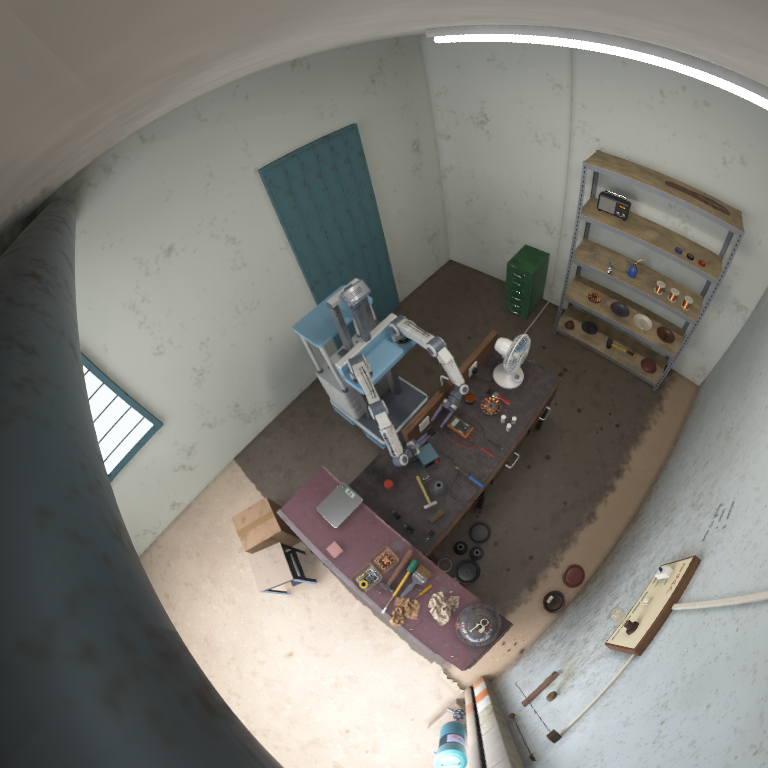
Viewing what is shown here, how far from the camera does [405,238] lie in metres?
3.390

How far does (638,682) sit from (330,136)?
3329 mm

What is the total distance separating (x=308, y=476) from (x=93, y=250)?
2.371m

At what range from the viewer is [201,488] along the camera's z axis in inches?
117.75

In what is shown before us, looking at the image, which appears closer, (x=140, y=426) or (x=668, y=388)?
(x=140, y=426)

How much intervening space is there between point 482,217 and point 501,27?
2.866 metres

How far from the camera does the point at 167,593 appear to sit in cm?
243.5

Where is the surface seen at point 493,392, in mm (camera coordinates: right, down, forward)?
(710, 55, 2211)

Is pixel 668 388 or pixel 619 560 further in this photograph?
pixel 668 388

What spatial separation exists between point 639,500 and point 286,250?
3.396 m

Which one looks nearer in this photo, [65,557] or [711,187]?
[65,557]

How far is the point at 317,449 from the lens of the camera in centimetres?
303.9

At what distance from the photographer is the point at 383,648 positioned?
2.010 m

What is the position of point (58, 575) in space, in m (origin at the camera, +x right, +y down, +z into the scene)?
(-0.138, 0.081, 0.088)

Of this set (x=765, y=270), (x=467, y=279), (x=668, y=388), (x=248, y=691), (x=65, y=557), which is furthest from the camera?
(x=467, y=279)

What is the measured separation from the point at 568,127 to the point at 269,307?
9.156ft

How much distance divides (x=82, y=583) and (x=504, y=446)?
6.922ft

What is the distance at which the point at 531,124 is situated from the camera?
2147 mm

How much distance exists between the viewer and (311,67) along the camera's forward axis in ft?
5.578

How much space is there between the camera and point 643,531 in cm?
166.9

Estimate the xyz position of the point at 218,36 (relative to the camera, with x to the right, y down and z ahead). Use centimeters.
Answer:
(-8.6, -18.1, 10.4)

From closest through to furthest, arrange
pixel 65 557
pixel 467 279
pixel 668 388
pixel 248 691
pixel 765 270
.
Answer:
1. pixel 65 557
2. pixel 765 270
3. pixel 248 691
4. pixel 668 388
5. pixel 467 279

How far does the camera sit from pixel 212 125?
1.546 meters
